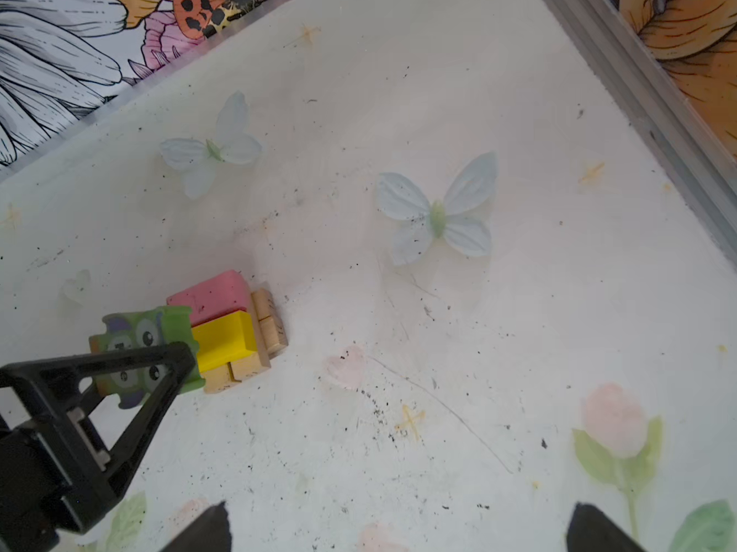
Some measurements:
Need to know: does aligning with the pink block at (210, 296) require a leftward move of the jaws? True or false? True.
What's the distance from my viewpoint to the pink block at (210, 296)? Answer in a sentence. The pink block at (210, 296) sits about 28.7 centimetres away.
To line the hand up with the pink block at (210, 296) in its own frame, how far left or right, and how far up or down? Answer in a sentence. The alignment correction needed for the pink block at (210, 296) in the gripper's frame is 14.3 centimetres to the left and 3.0 centimetres down.
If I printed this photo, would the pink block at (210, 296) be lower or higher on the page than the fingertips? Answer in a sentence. In the photo, the pink block at (210, 296) appears higher than the fingertips.
